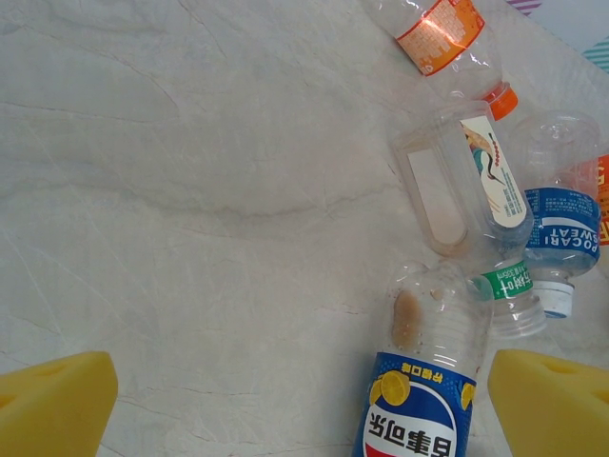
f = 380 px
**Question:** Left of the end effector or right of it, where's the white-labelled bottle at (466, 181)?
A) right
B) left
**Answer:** A

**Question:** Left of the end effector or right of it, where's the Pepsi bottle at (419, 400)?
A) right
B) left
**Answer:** A

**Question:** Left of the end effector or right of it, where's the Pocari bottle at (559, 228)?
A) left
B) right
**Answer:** B

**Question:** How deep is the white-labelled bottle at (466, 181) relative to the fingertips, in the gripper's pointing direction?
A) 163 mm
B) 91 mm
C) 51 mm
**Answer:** A

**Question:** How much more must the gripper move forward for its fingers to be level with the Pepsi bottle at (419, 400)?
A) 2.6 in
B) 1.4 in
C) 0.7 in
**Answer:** A

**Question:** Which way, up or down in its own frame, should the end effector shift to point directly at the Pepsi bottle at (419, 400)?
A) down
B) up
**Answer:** A

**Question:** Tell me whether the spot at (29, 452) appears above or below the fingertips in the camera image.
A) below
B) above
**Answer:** A

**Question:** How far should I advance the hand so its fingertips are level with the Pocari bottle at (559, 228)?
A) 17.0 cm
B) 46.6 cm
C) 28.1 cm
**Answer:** A

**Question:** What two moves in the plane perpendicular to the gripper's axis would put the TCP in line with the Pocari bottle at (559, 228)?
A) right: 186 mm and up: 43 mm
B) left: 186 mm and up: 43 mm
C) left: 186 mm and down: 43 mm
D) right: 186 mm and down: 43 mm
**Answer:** D

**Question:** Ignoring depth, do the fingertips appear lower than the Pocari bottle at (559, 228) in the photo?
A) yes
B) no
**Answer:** A

